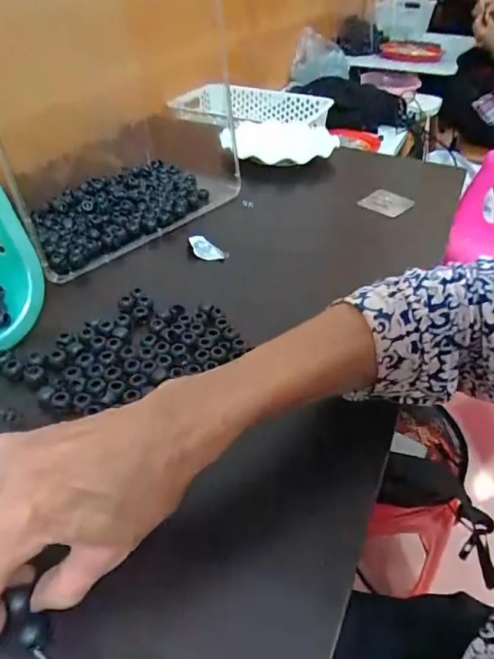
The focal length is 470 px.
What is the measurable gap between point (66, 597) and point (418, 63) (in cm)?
191.1

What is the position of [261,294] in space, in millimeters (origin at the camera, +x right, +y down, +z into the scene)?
(25, -59, 797)

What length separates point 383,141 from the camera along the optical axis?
1.149 meters

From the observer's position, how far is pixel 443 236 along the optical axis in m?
0.728

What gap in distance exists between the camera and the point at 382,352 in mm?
289

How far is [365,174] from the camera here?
2.397 ft

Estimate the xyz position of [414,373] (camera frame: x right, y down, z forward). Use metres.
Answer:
(0.109, 0.028, 0.304)

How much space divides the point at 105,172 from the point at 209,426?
0.493 metres

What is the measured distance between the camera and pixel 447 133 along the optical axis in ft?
6.035

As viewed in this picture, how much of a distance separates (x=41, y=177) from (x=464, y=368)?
0.537m

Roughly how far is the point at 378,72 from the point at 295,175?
3.596 ft

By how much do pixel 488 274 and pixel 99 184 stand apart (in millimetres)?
487

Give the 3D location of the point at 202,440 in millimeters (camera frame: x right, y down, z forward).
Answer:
(-22, 55, 232)

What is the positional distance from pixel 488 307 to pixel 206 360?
21.0cm

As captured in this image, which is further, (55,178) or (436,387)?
(55,178)

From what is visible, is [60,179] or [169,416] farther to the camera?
[60,179]

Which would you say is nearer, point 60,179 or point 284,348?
point 284,348

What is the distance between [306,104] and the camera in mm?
1054

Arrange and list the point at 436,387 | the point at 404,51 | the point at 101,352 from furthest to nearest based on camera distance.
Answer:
the point at 404,51
the point at 101,352
the point at 436,387

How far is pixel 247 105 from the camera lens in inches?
42.48

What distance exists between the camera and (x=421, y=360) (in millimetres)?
298

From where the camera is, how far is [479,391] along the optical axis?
34.5 cm

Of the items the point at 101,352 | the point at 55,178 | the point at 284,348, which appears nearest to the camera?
the point at 284,348
